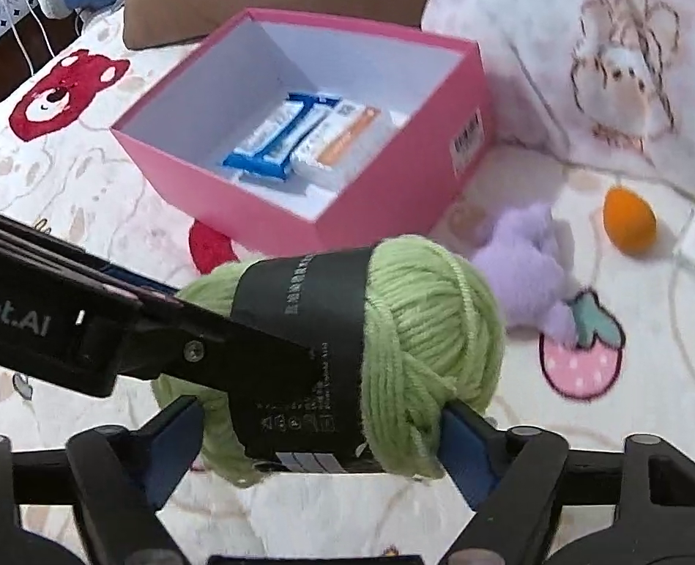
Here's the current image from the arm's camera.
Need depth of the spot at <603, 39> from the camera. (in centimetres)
Somewhere near 34.4 cm.
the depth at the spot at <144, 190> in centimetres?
Roughly 55.4 cm from the viewpoint.
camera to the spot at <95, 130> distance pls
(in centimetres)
I'd say 66.2 cm.
